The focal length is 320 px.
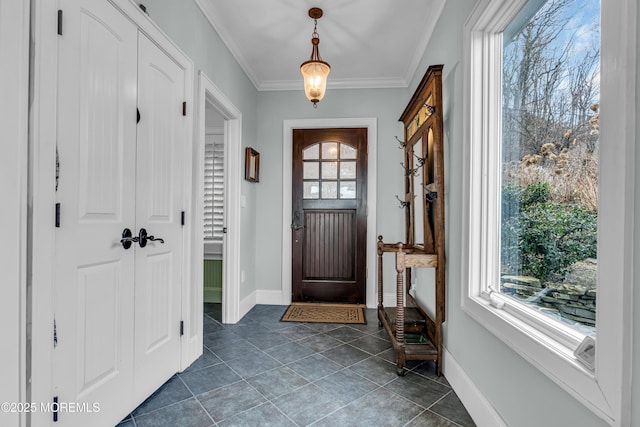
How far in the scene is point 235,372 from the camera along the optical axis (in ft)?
6.97

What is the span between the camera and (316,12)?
8.12 feet

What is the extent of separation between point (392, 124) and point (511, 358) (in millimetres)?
2897

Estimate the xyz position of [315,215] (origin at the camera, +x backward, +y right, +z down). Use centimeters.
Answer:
(-381, -5, 2)

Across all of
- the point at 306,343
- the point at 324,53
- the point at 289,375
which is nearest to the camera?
the point at 289,375

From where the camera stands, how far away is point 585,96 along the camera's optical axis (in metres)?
1.07

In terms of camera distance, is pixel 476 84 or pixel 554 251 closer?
pixel 554 251

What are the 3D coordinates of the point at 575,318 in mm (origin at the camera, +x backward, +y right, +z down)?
(-1079, 871, 358)

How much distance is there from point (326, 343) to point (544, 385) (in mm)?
1751

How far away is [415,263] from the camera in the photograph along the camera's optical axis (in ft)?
7.04

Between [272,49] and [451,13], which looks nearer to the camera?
[451,13]

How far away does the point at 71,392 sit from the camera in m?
1.30

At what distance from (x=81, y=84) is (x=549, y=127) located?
193cm

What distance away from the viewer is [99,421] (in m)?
1.44

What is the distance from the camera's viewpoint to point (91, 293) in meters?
1.40

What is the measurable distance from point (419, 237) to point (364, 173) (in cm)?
130

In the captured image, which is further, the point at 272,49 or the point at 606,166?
the point at 272,49

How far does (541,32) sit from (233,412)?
2.33 m

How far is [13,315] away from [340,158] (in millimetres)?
3162

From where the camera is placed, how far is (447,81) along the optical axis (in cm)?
217

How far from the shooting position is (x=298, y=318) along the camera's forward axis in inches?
128

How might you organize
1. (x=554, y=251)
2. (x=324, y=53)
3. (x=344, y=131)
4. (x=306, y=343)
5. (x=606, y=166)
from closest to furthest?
(x=606, y=166) < (x=554, y=251) < (x=306, y=343) < (x=324, y=53) < (x=344, y=131)

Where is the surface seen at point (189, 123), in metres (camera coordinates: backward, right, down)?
(-2.17, -0.89, -0.62)
